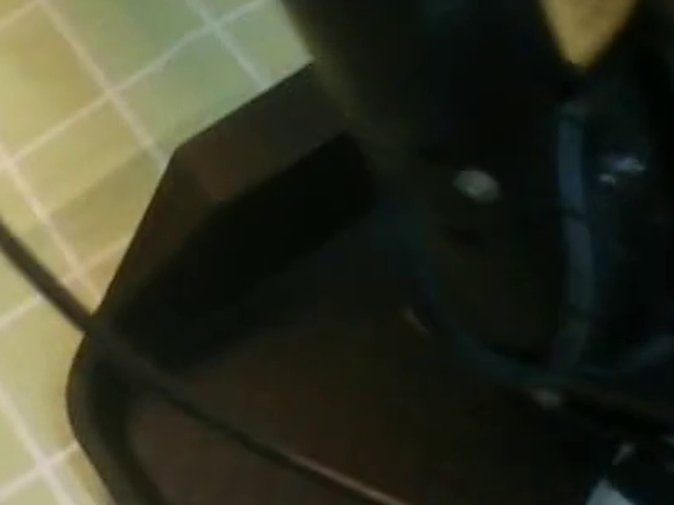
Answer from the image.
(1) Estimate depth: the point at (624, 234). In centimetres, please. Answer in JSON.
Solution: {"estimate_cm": 28.7}
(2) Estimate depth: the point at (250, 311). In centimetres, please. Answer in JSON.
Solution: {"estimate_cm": 44.3}
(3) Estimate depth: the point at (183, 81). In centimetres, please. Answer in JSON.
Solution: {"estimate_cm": 48.4}
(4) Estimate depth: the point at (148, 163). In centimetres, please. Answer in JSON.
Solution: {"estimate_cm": 47.3}
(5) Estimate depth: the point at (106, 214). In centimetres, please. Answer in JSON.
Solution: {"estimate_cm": 46.7}
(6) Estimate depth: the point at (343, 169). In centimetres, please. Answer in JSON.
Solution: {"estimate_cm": 43.9}
